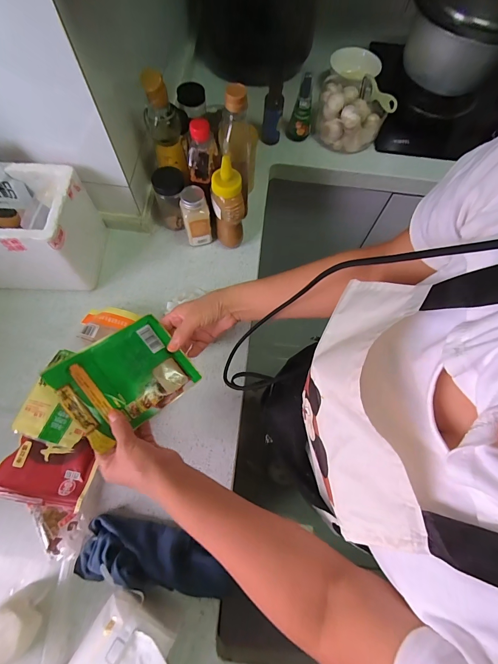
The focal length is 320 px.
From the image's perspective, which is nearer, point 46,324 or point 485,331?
point 485,331

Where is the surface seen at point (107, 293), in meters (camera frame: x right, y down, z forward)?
(-0.271, -0.073, 0.607)

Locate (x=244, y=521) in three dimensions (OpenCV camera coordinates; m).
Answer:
(-0.005, 0.189, 0.318)

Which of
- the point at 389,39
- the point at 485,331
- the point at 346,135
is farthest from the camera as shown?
the point at 389,39

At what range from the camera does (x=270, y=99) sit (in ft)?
2.244

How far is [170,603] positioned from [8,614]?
19.0cm

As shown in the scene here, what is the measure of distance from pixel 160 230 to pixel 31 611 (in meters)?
0.638

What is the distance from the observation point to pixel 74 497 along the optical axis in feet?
1.406

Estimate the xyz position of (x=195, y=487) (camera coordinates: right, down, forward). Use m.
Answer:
(-0.056, 0.163, 0.334)

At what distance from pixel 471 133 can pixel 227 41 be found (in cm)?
86.9

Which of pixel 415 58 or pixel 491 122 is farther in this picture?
pixel 491 122

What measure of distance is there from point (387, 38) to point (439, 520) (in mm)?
1299

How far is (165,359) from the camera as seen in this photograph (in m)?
0.437

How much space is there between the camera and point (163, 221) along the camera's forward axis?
2.172 ft

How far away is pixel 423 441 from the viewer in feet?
0.706

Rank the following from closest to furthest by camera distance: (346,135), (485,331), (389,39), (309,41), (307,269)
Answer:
1. (485,331)
2. (307,269)
3. (346,135)
4. (309,41)
5. (389,39)

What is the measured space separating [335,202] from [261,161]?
0.283 metres

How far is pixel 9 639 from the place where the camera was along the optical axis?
36.1 cm

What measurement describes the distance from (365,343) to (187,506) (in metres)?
0.239

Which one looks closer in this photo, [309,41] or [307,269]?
[307,269]

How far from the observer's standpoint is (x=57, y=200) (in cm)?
49.2

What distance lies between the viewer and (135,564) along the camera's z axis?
0.434m

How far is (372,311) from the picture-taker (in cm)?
26.1
